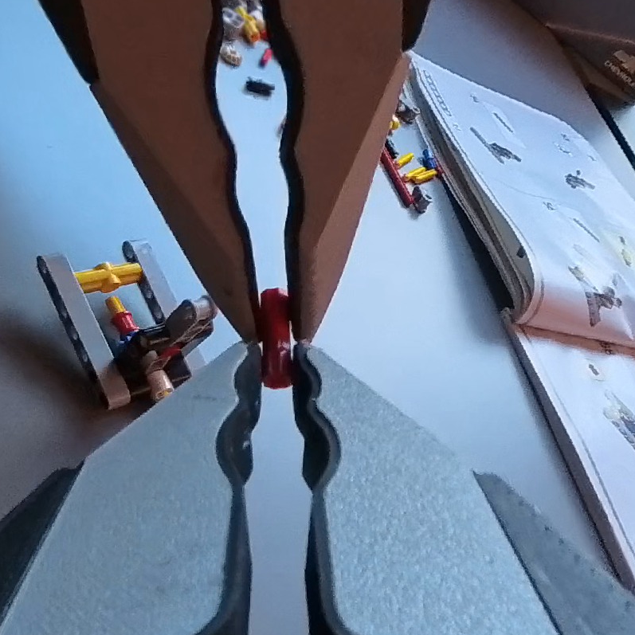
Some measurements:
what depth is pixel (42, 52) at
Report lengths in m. About 0.306 m from the camera.
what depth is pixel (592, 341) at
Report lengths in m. About 0.380 m from the camera.
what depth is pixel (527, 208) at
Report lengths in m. About 0.416 m from the camera.
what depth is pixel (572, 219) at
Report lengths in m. About 0.440 m from the camera.
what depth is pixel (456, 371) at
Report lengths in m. About 0.307 m from the camera.
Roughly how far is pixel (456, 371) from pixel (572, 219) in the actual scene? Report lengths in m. ~0.186 m
